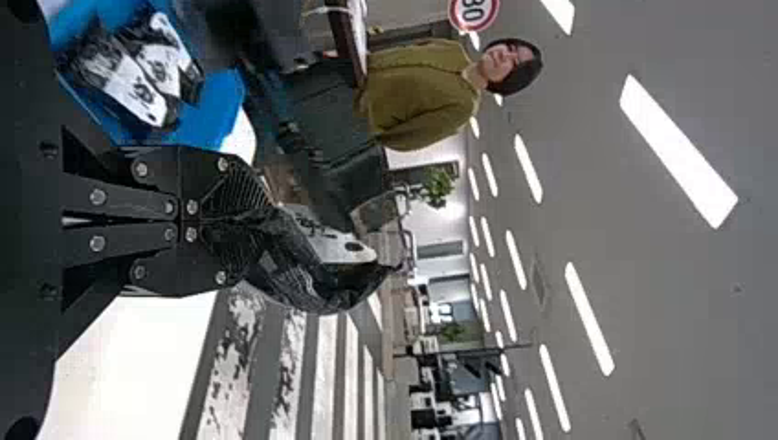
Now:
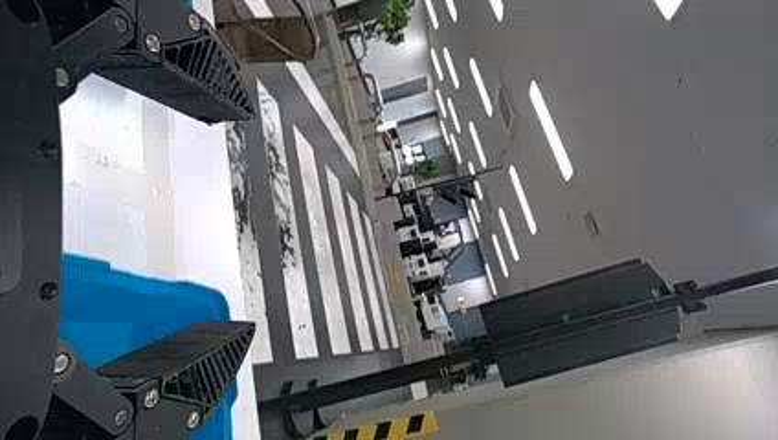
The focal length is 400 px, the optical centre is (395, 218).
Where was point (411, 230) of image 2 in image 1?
[427, 397]
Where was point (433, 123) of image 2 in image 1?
[465, 286]
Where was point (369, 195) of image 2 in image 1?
[388, 351]
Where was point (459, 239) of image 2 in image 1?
[479, 417]
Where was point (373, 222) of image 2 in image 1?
[386, 382]
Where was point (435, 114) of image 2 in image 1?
[468, 277]
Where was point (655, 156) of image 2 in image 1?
[715, 369]
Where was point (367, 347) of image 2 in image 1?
out of view
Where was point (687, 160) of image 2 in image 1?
[758, 383]
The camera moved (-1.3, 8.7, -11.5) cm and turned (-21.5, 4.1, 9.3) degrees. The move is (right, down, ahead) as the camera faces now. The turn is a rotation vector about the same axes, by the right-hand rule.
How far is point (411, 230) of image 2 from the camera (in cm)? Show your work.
Same point in image 1: (427, 397)
Lens distortion: small
Without the rotation = (427, 397) rotated by (21.5, -4.1, -9.3) degrees = (411, 232)
Shift in y = 232 - 230 = 2 px, too small to triangulate
Depth ≈ 870.2 cm
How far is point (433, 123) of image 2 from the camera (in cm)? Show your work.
Same point in image 1: (465, 286)
Lens distortion: small
Without the rotation = (465, 286) rotated by (21.5, -4.1, -9.3) degrees = (434, 125)
Shift in y = 125 - 123 = 2 px, too small to triangulate
Depth ≈ 767.1 cm
